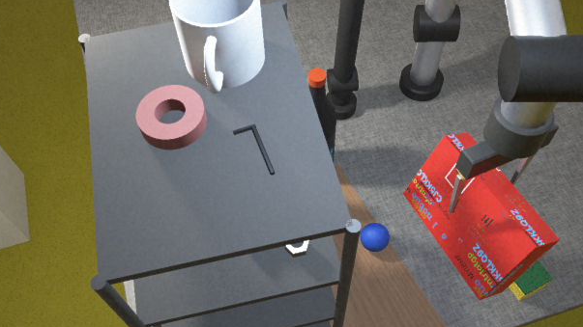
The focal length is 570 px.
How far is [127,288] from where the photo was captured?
1092 mm

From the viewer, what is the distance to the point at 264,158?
22.26 inches

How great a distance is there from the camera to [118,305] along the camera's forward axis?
54.3cm

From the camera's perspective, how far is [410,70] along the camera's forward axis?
1319 millimetres

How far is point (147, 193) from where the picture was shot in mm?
551

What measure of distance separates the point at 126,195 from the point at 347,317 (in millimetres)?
620

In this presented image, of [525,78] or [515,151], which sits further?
[515,151]

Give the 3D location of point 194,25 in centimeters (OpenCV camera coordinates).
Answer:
(-9.3, -13.2, 54.4)

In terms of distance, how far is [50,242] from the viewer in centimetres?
211.0

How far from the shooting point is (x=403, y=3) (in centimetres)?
148.6

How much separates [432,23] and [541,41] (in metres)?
0.55

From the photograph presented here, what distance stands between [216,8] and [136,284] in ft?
1.07

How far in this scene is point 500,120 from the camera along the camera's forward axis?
0.69 metres

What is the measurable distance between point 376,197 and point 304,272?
1.843 feet

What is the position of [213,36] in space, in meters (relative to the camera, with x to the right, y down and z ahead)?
(-0.076, -0.124, 0.552)
